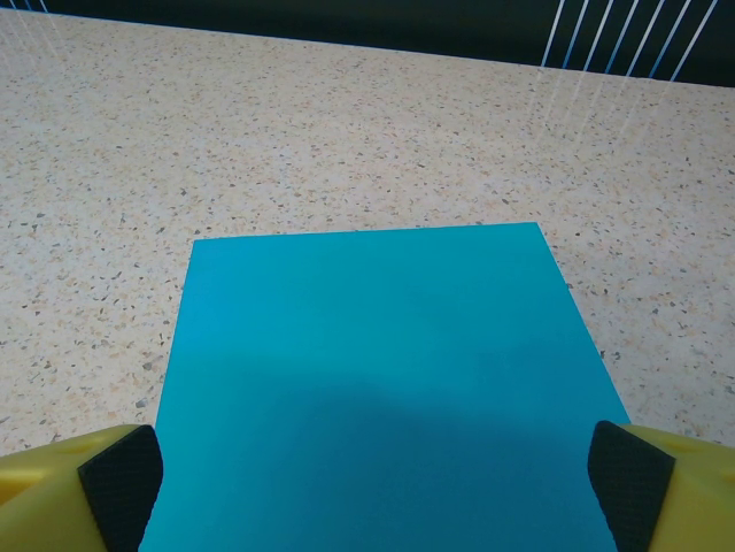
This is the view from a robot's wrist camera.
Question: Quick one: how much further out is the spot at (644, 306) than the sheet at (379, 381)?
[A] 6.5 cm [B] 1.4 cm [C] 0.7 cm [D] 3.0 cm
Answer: [D]

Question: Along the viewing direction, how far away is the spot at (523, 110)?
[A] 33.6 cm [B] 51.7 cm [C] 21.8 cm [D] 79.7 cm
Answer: [A]

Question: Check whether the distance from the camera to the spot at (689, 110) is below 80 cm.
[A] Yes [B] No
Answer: [A]

